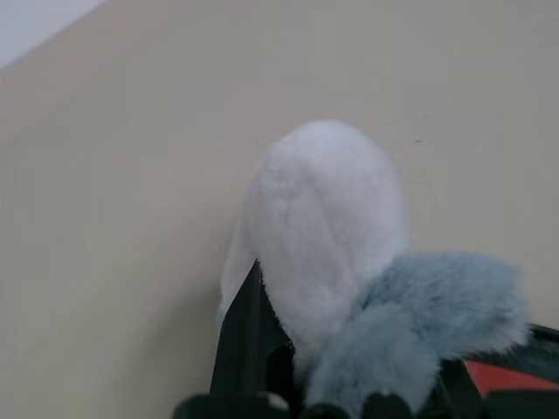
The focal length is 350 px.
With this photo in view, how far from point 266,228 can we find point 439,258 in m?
0.03

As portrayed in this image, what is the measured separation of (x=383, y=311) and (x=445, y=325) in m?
0.01

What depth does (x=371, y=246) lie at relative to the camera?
6.5 centimetres

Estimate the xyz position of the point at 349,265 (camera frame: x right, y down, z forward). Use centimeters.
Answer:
(1.3, 1.0, 6.4)

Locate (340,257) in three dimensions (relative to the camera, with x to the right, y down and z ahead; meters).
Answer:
(0.012, 0.009, 0.064)

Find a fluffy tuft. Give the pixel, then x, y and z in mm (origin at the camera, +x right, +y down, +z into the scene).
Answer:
(327, 236), at (9, 5, 65)

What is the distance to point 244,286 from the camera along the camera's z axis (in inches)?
2.76

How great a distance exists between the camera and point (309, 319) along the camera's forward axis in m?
0.06

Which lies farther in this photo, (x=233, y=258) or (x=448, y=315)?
(x=233, y=258)

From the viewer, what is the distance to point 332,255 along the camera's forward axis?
64 millimetres

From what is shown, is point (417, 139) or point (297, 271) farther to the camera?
point (417, 139)

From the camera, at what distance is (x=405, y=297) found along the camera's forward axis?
0.06m

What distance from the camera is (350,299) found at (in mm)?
63

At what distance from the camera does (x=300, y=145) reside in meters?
0.07

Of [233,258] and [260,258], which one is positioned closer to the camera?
[260,258]

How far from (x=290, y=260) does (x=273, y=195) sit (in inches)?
0.53

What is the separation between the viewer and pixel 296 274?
65 millimetres
